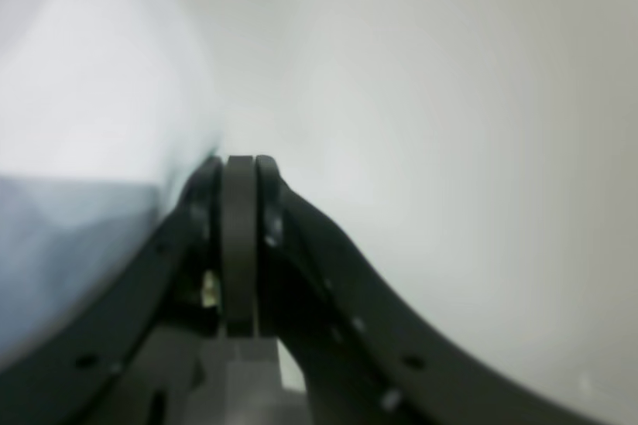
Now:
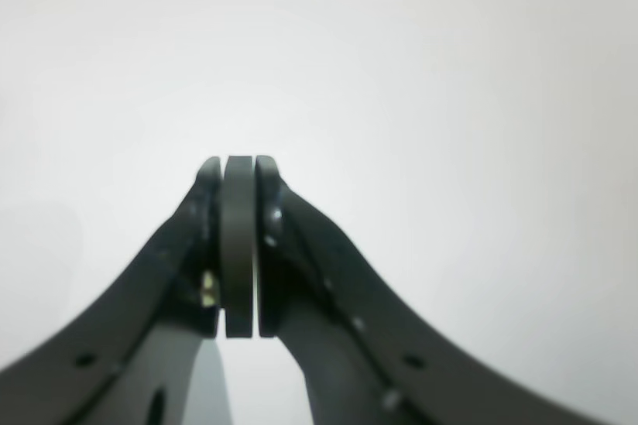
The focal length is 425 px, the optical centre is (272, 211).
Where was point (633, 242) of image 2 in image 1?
out of view
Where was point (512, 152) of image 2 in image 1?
out of view
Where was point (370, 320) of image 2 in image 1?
on the gripper
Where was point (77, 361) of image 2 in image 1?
on the gripper
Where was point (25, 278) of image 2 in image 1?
out of view
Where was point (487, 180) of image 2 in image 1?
out of view
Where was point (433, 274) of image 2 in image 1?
out of view
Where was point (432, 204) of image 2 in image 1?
out of view
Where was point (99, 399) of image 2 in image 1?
on the gripper
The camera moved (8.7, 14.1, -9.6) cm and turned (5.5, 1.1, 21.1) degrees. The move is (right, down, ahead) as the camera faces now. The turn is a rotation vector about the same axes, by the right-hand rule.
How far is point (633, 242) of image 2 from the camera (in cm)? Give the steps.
Match in image 1: out of view, so can't triangulate
Estimated depth ≈ 24.2 cm
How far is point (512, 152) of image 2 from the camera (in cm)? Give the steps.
Match in image 1: out of view, so can't triangulate
Estimated depth ≈ 23.7 cm
